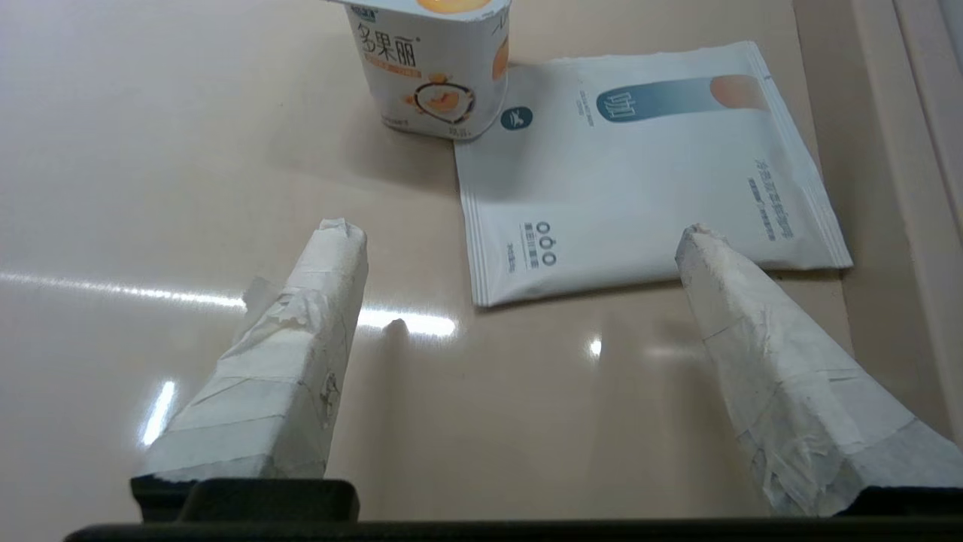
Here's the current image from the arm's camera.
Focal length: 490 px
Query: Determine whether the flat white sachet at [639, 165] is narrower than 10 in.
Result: yes
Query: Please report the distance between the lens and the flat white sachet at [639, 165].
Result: 17.1 cm
